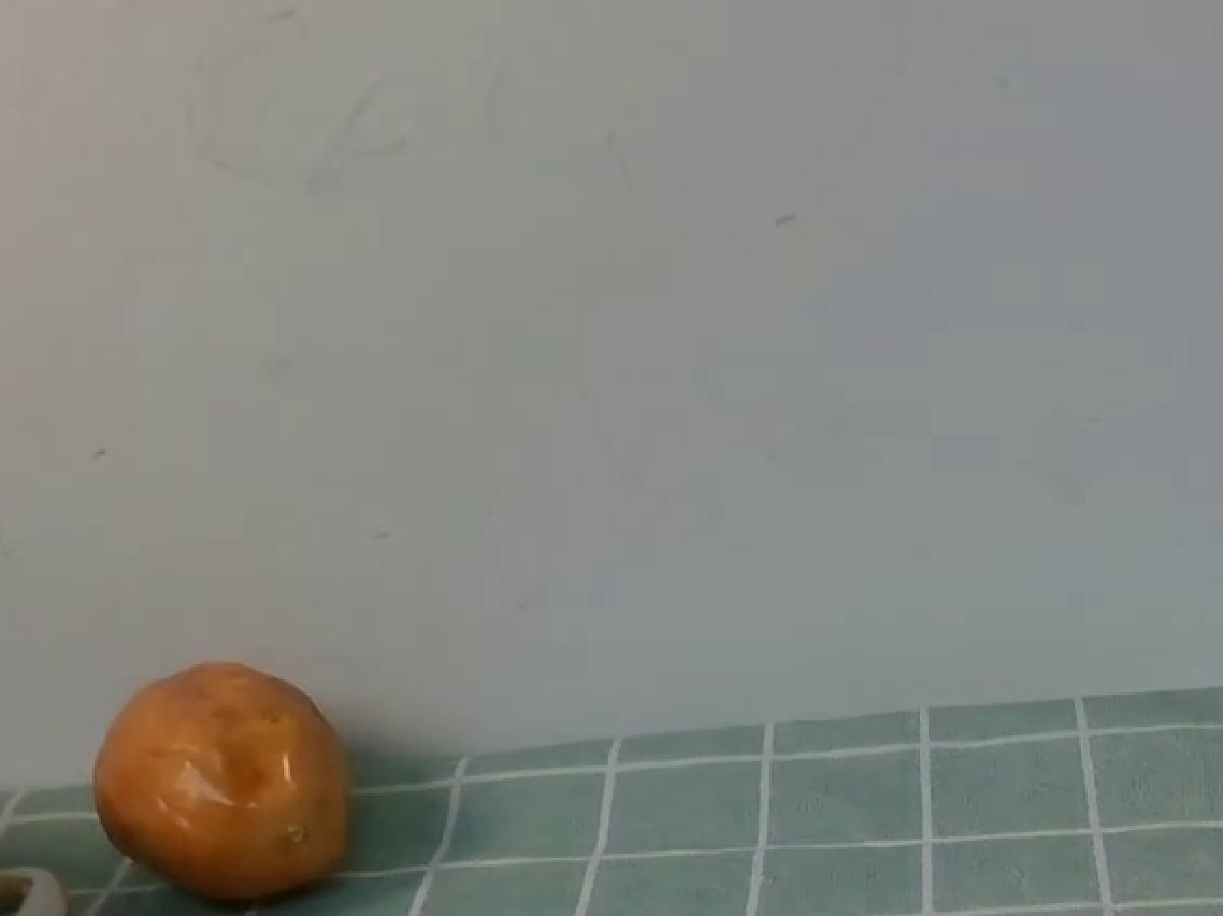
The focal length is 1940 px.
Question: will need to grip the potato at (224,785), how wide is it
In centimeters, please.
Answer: 7.2 centimeters

